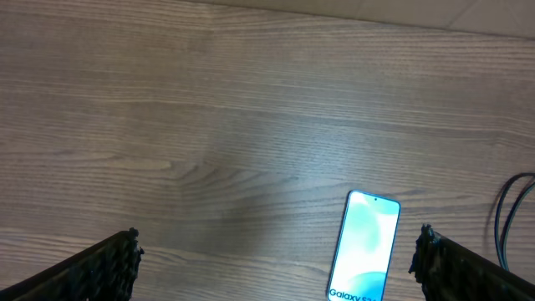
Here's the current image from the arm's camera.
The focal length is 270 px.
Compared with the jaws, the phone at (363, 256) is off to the right.
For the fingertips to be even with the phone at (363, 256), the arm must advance 20.4 centimetres.
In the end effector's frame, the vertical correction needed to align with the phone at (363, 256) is 22.6 centimetres down.
